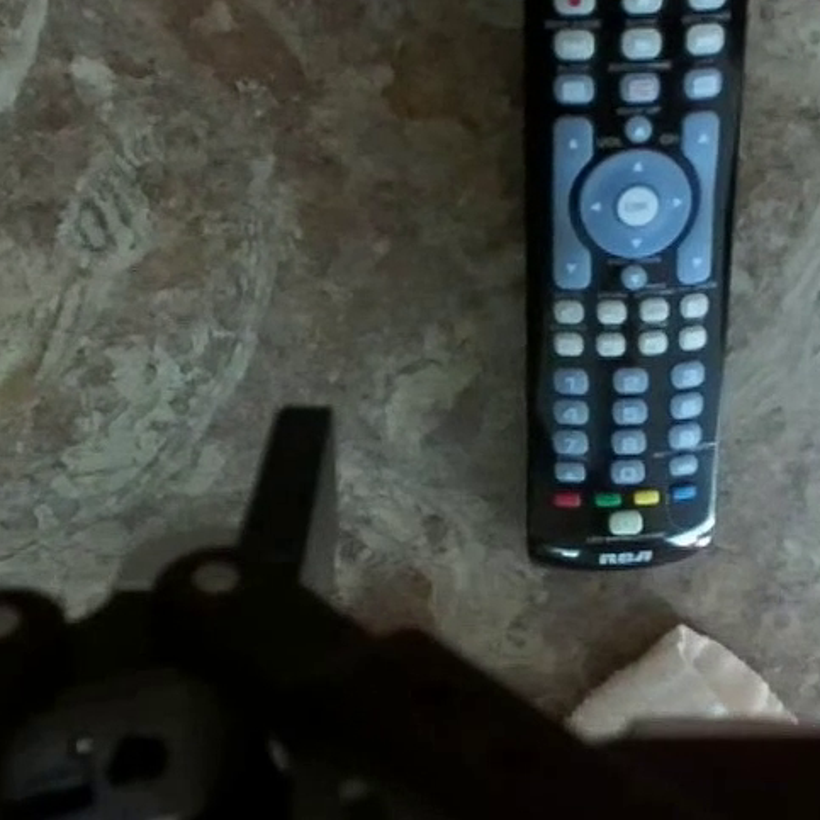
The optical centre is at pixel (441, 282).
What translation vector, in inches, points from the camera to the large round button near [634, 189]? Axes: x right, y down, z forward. (1.6, -0.8, 10.1)
